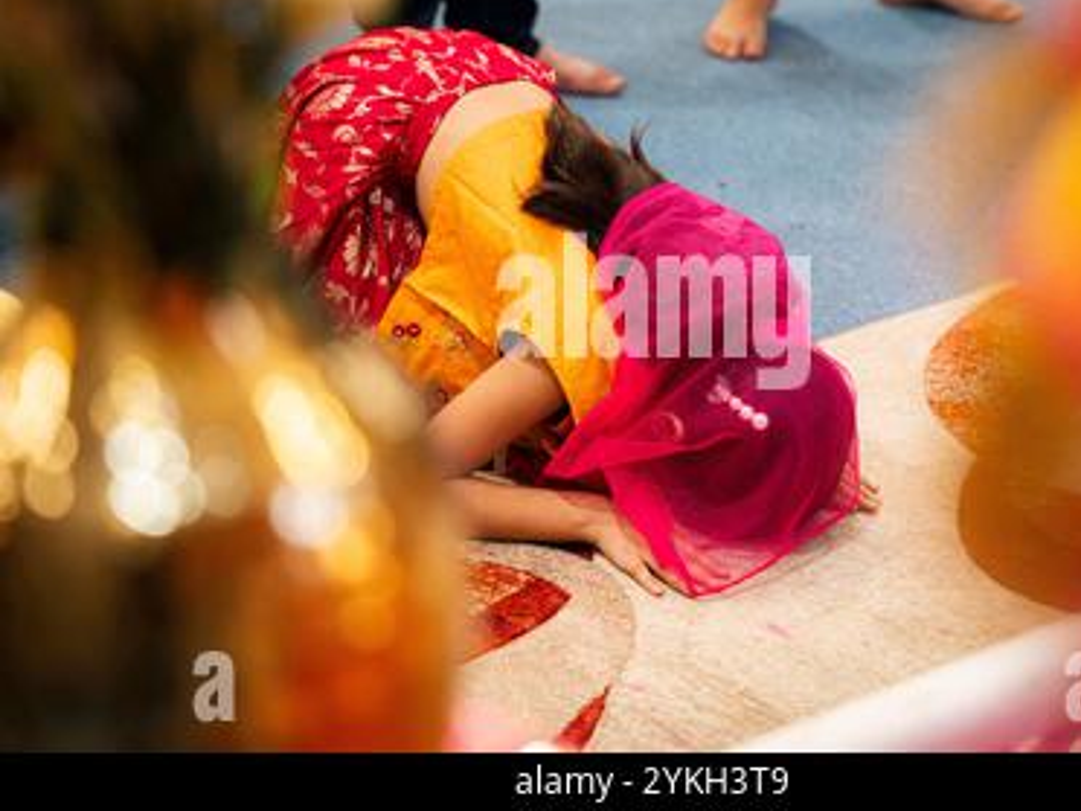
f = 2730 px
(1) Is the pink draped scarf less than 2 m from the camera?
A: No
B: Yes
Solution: A
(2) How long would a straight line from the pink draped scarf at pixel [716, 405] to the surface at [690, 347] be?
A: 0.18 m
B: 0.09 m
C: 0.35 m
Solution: B
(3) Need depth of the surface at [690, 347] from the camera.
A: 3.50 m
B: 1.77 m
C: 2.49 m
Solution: A
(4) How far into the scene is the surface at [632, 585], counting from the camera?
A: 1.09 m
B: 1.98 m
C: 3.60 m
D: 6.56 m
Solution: C
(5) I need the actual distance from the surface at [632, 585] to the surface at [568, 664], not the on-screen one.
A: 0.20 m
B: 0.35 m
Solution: A
